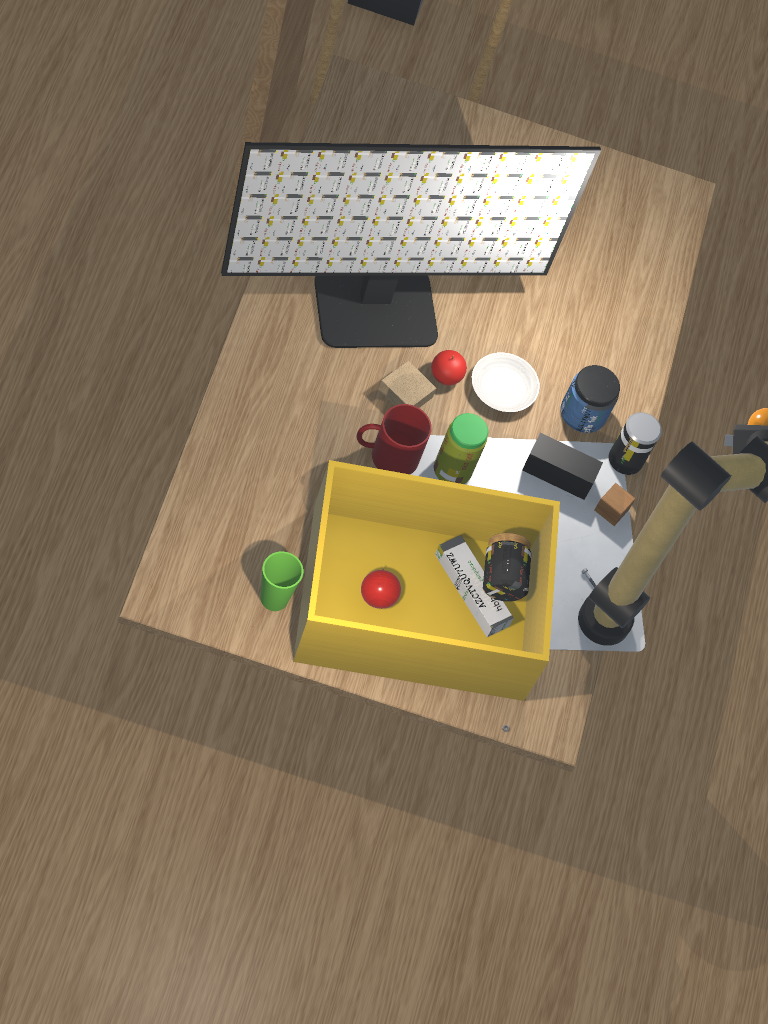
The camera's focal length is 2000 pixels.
Operator: Quick one: depth of the can @ (635, 443) in metres? Leave out the unit.
Robot: 3.56
Operator: Tell me if the bowl @ (505, 382) is beyond 2 m from the camera. Yes or no?
Robot: Yes.
Operator: Estimate the true distance between the can @ (635, 443) and the bowl @ (505, 382). (in metres) Leave out the unit.
Robot: 0.29
Operator: How far into the scene is the spot at (463, 742), counting from the camera in metres? Leave out the unit.
Robot: 4.13
